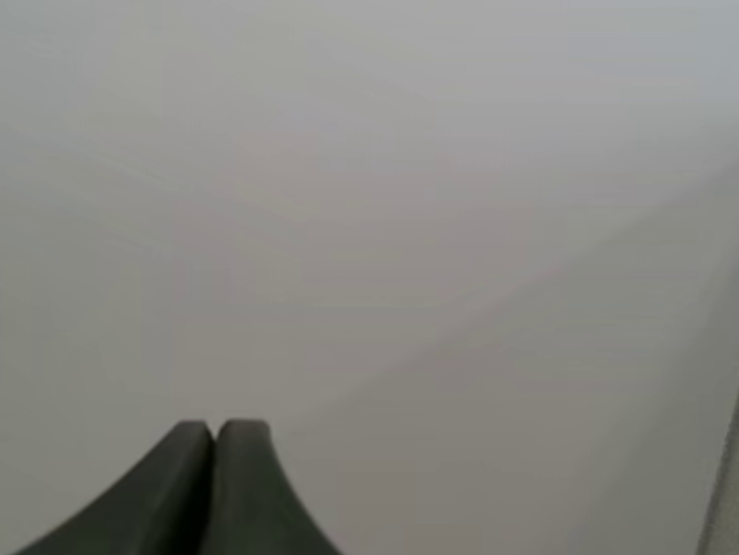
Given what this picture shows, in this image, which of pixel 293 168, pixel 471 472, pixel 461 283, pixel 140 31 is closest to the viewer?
pixel 140 31

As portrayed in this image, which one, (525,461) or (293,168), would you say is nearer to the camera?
(293,168)

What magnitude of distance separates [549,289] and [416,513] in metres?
0.185

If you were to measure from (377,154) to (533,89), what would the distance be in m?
0.103

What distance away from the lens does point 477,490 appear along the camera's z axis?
1.902 ft

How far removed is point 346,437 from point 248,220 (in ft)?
0.550

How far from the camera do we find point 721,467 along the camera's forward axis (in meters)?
0.615

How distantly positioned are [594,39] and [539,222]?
11.7 cm

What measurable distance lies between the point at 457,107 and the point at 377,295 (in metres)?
0.129

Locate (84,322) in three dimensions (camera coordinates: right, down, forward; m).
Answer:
(-0.177, 0.028, 0.483)

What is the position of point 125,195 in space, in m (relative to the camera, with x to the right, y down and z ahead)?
(-0.145, -0.049, 0.462)

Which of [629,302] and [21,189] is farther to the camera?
[629,302]

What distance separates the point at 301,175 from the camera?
478 mm

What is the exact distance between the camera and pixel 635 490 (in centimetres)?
60.6

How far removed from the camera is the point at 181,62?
0.442 m

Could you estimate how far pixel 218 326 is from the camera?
19.73 inches

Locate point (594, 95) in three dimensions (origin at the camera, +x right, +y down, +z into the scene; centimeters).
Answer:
(13.9, -11.4, 49.8)

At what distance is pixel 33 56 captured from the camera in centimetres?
42.6

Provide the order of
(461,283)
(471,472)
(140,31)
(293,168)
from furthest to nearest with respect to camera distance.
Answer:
1. (471,472)
2. (461,283)
3. (293,168)
4. (140,31)

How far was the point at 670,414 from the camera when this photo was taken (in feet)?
1.937

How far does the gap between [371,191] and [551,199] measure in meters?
0.118

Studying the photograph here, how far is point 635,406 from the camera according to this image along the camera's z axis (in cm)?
58.2

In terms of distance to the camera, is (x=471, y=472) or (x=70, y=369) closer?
(x=70, y=369)
